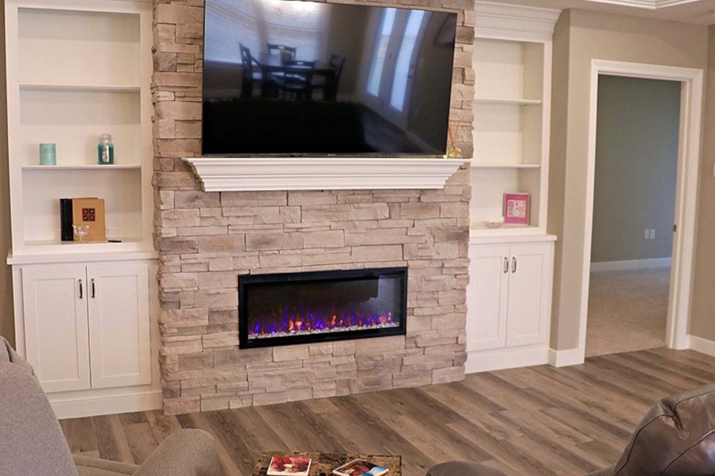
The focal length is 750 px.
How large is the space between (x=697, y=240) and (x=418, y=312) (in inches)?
93.4

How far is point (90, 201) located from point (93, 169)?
0.19 m

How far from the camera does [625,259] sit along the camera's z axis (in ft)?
29.2

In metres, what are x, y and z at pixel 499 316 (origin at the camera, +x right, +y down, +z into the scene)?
(0.95, 0.52, 4.99)

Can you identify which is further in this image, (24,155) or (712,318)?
(712,318)

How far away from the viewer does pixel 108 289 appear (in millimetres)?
4089

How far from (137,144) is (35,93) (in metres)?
0.61

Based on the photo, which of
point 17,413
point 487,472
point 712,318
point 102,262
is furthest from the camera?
point 712,318

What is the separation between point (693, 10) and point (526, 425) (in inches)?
112

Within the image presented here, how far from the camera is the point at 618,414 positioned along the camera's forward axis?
4232mm

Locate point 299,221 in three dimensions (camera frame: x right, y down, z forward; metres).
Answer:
(-0.33, -0.09, 4.31)

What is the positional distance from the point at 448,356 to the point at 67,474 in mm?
3496

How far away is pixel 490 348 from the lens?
16.4ft

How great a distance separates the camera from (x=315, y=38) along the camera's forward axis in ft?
13.1

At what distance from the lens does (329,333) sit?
4489 millimetres

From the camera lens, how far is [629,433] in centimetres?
396

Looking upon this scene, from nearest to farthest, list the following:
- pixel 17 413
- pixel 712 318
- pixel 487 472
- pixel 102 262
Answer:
1. pixel 17 413
2. pixel 487 472
3. pixel 102 262
4. pixel 712 318

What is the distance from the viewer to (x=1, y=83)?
420 centimetres

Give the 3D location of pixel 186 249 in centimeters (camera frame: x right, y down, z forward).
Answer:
(-93, 6, 410)

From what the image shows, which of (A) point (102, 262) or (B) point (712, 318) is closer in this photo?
(A) point (102, 262)

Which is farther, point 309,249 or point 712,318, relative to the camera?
point 712,318

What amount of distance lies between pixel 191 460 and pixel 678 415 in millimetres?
1218

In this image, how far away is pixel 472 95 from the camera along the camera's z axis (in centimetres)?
461
